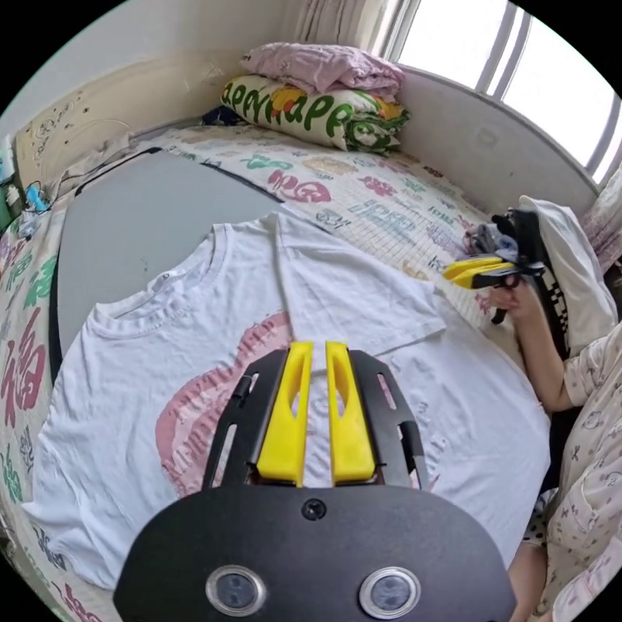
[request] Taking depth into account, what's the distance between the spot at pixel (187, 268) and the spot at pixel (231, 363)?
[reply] About 252 mm
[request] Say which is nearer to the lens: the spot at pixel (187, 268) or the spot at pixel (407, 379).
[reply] The spot at pixel (407, 379)
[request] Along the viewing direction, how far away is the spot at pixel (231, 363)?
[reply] About 338 mm
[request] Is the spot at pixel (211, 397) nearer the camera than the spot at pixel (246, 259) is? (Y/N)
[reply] Y
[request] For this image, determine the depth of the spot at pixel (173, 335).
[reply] About 350 mm
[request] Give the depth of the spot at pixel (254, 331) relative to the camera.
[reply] About 376 mm
